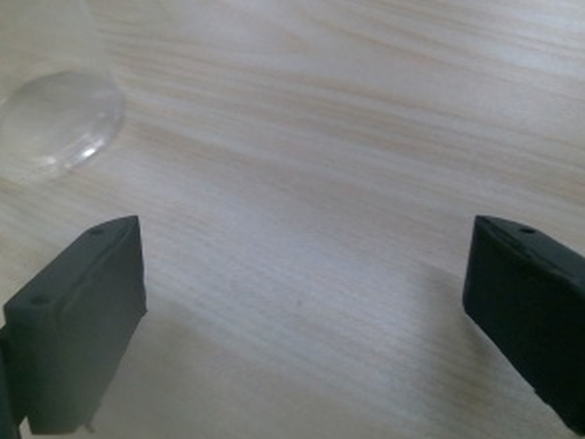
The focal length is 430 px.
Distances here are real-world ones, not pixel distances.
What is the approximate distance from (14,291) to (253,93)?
100 millimetres

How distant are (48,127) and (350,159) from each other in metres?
0.106

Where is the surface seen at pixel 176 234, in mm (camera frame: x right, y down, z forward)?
(-35, 4, 129)

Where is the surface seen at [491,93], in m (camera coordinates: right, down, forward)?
(0.067, -0.043, 0.149)

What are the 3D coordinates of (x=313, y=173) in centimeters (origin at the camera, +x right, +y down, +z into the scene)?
(0.6, -1.5, 13.7)

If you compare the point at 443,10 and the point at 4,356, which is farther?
the point at 443,10

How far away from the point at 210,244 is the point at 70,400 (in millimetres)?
67

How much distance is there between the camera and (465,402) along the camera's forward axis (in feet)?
0.352

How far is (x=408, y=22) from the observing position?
0.165 meters

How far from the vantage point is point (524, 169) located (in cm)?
13.6

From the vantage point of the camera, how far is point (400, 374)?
0.110 m

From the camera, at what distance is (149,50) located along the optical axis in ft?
0.535

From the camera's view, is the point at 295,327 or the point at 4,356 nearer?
the point at 4,356

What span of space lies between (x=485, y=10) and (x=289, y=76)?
0.264 ft

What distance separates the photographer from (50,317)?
6.0 centimetres

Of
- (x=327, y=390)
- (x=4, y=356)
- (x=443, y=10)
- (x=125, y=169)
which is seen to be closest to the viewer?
(x=4, y=356)

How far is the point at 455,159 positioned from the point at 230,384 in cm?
9.5

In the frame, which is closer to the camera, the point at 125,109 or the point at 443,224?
the point at 443,224

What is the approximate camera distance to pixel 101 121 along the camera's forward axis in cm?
14.7

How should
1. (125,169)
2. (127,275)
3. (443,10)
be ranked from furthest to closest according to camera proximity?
(443,10), (125,169), (127,275)

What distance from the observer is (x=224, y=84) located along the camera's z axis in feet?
0.507

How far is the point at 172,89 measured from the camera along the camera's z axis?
0.154 m

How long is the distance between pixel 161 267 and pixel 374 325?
0.204 ft
